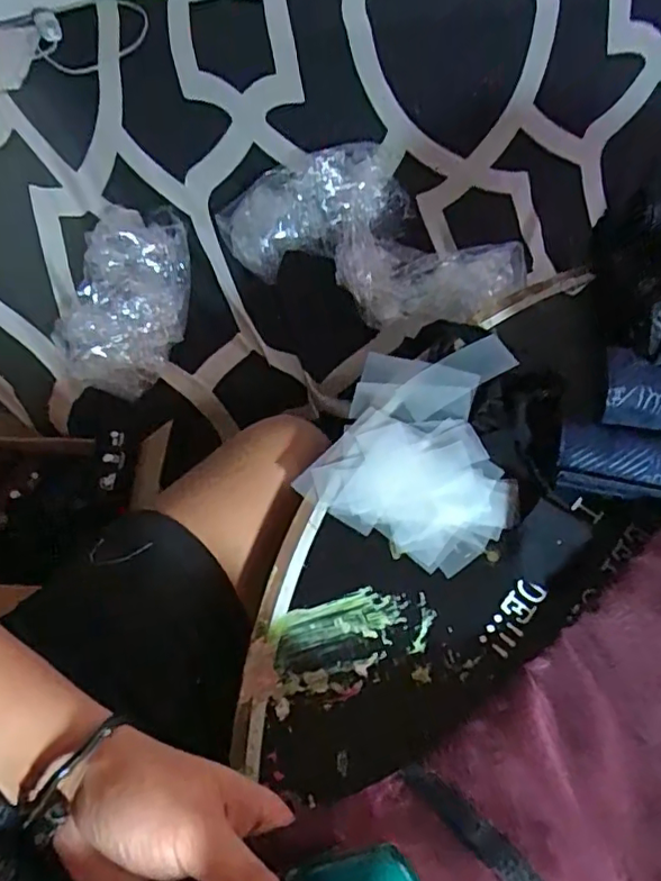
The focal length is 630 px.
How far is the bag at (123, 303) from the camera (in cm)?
98.6
